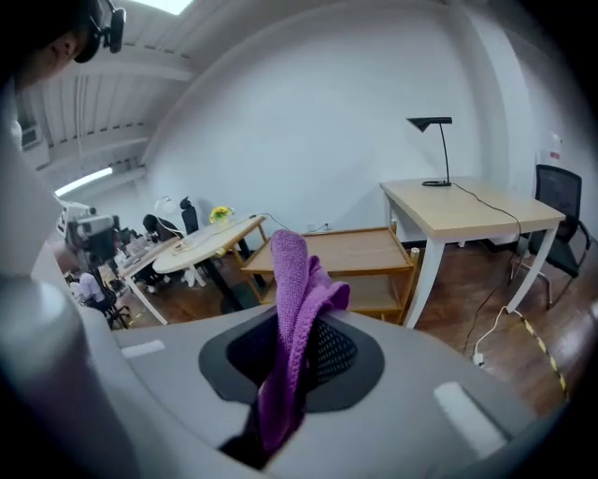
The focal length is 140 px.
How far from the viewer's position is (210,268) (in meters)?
0.878

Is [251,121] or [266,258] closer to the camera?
[266,258]

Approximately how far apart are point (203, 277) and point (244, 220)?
1.431 meters

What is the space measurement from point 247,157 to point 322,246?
1.390m

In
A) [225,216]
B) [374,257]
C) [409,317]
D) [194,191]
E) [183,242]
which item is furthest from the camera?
[194,191]

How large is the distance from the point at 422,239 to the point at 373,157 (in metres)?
0.912

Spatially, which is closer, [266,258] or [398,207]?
[266,258]

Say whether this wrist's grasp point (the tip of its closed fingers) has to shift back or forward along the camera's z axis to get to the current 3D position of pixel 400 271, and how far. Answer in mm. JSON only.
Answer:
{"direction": "forward", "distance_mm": 266}

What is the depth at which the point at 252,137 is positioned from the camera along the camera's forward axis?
125.4 cm

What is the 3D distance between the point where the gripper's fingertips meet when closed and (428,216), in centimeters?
54.9

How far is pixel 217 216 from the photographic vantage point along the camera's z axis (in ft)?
3.461

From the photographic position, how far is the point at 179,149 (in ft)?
5.359

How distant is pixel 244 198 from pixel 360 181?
52.02 inches

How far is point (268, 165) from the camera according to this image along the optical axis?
135.3cm

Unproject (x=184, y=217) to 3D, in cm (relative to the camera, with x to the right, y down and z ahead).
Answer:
(-188.0, -31.3, 191.6)

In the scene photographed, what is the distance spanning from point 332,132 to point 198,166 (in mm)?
1859

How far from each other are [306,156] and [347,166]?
383 millimetres

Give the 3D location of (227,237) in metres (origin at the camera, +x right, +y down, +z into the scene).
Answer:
(-0.434, 0.003, 0.791)

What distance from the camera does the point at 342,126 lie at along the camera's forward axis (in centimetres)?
97.3

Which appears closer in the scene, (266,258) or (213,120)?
(266,258)

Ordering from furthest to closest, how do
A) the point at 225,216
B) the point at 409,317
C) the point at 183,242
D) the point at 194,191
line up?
the point at 194,191
the point at 225,216
the point at 183,242
the point at 409,317

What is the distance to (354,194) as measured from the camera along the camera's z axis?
120.6cm

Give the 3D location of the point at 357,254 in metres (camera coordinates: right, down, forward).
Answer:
(0.206, 0.062, 0.481)

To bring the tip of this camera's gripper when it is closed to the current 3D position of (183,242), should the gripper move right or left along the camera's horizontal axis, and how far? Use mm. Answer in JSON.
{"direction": "left", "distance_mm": 870}

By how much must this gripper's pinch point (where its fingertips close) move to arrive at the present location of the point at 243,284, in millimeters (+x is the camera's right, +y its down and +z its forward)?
(-640, 499, 1399)

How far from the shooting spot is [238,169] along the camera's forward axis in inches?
58.64

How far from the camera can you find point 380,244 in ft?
1.608
